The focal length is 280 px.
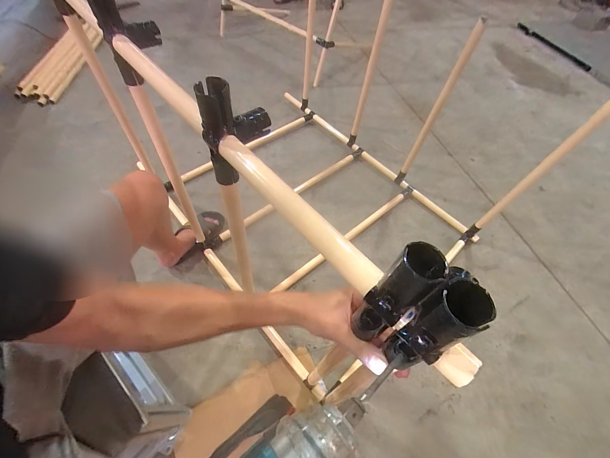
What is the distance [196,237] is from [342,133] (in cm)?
87.6

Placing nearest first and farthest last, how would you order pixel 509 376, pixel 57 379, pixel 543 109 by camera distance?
pixel 57 379 < pixel 509 376 < pixel 543 109

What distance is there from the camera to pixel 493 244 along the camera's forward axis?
1111 mm

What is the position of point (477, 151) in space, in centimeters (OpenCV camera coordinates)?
(91.7, -41.1, 146.3)

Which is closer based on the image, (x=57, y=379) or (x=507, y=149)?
(x=57, y=379)

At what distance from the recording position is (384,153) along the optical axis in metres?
1.449

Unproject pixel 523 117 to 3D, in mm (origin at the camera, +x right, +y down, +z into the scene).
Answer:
(1317, -673, 1655)

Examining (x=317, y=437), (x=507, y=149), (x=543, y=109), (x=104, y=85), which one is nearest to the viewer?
(x=317, y=437)

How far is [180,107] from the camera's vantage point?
35.0 centimetres

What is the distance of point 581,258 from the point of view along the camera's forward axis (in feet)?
3.655

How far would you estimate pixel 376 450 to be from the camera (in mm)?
739

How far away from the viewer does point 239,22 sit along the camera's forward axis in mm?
1731

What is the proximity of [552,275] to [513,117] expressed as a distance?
105.9cm

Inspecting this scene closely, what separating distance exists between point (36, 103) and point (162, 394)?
144.7 centimetres

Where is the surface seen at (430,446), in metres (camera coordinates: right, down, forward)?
(0.336, 0.582, 0.736)

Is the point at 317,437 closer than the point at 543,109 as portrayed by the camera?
Yes

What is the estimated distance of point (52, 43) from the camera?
4.707 feet

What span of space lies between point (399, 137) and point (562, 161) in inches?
33.78

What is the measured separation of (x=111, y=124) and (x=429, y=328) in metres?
1.505

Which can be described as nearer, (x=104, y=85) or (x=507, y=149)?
(x=104, y=85)

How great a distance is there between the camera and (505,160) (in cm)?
143.3

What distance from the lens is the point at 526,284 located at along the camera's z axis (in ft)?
3.417

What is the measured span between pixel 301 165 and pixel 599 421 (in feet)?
4.272
